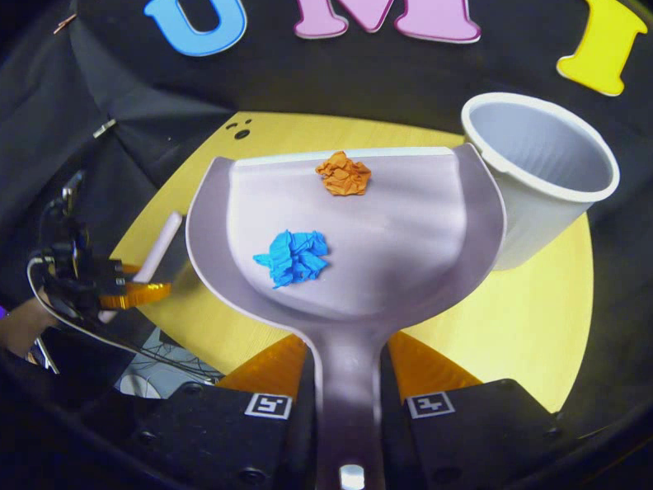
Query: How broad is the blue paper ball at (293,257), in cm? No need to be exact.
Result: approx. 5 cm
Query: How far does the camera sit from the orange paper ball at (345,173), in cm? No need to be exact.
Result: approx. 18 cm
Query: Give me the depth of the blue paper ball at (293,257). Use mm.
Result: approx. 161 mm
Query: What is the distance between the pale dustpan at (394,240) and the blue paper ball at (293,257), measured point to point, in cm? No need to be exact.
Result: approx. 6 cm
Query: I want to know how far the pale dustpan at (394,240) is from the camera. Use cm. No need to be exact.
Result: approx. 16 cm
